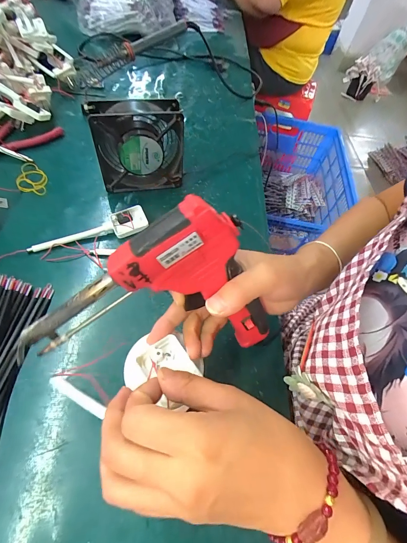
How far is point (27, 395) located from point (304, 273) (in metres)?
0.291

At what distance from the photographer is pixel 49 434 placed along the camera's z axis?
25.4 cm

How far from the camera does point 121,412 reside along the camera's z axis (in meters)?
0.178

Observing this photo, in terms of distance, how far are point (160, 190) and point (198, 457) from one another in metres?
0.379

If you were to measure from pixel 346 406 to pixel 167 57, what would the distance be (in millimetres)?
815

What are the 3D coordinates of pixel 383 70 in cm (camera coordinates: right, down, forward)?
(134.8, -150.6, 206.2)

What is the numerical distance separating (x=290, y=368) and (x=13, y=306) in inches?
12.96

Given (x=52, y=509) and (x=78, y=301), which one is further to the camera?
(x=52, y=509)

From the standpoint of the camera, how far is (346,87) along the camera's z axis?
82.53 inches

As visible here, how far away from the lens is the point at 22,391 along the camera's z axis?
0.889 feet

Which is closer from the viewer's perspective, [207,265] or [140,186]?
[207,265]

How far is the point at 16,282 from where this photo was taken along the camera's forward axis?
314 millimetres

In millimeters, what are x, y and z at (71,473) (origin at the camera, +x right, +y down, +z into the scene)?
(-116, 176, 240)

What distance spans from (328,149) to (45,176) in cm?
119.8

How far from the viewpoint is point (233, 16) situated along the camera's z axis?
911mm

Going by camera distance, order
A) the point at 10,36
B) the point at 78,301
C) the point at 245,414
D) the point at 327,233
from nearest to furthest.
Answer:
1. the point at 245,414
2. the point at 78,301
3. the point at 327,233
4. the point at 10,36

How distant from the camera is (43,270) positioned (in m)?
0.346

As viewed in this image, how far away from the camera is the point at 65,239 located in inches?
14.32

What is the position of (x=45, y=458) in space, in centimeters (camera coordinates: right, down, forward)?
(-14.0, 16.5, 24.3)

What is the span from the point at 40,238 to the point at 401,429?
0.423 meters

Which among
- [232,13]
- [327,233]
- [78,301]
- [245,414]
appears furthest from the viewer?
[232,13]

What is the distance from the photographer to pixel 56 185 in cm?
42.9

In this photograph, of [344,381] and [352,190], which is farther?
[352,190]
